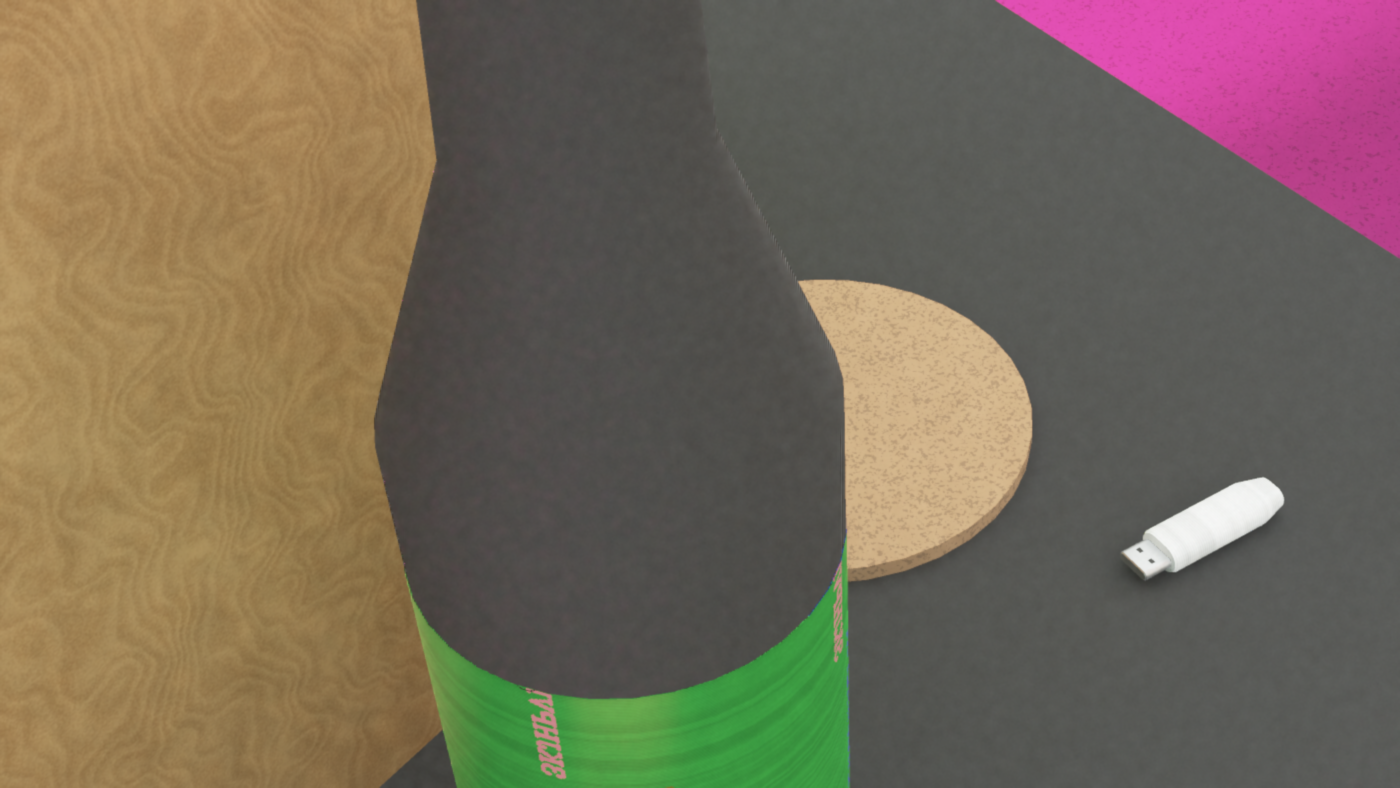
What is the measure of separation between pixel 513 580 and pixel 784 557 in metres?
0.033

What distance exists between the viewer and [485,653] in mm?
241

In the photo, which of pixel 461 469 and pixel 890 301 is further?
pixel 890 301

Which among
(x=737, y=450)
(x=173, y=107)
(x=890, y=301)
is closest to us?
(x=737, y=450)

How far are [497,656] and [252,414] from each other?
0.082 metres

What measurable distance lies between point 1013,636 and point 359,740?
5.17 inches

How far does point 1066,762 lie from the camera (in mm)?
367

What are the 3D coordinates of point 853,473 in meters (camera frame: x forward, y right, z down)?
(0.421, 0.033, 0.017)

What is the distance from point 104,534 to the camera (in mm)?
287

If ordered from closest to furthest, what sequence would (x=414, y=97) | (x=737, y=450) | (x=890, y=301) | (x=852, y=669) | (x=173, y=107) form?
(x=737, y=450) < (x=173, y=107) < (x=414, y=97) < (x=852, y=669) < (x=890, y=301)

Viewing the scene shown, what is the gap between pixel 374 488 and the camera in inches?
13.13

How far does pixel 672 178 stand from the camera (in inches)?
8.21

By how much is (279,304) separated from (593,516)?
9.6 cm

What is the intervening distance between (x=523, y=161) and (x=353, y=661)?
0.170 m

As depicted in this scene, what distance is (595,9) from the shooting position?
0.628 feet

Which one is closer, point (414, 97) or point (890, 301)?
point (414, 97)

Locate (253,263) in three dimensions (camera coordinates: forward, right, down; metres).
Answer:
(0.289, -0.067, -0.019)

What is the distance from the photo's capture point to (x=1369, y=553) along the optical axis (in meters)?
0.401

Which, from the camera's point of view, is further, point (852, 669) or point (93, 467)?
point (852, 669)

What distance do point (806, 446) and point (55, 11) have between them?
4.30 inches

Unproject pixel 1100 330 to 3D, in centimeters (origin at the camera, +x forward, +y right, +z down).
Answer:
(45.7, 9.5, -1.5)

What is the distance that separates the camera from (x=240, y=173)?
27.9 cm

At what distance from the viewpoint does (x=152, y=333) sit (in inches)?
10.96
